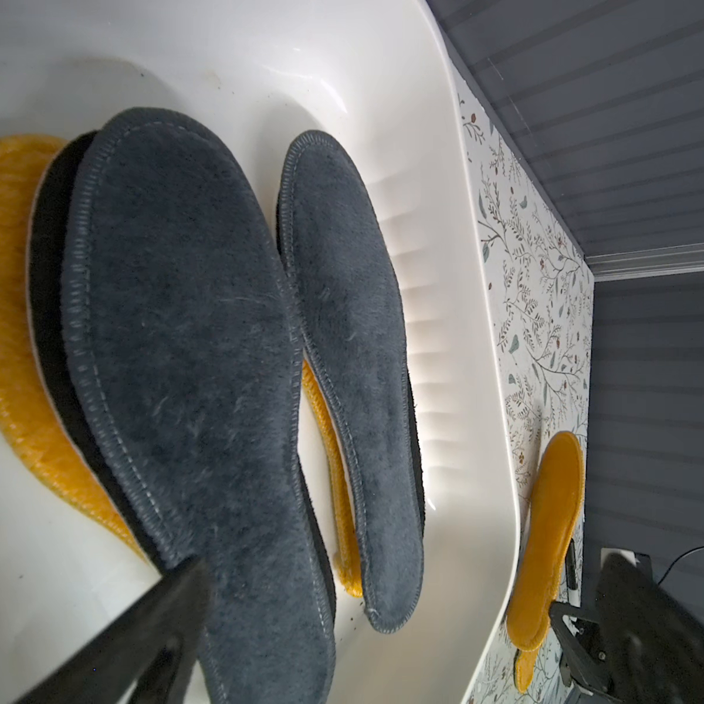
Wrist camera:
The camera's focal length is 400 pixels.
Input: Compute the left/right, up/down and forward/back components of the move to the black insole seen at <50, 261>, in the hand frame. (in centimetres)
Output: I'd say 10.7 cm left, 5.7 cm up and 5.7 cm forward.
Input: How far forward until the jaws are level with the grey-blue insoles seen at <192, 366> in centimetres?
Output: Close to 6.3 cm.
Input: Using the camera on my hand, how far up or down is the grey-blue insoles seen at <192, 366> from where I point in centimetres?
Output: It's 1.9 cm up.
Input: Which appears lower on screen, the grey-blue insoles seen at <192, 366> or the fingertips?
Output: In the shot, the fingertips appear lower than the grey-blue insoles seen at <192, 366>.
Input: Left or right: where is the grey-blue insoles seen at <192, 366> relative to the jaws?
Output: Hmm, left.
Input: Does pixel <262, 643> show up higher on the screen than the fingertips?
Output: No.
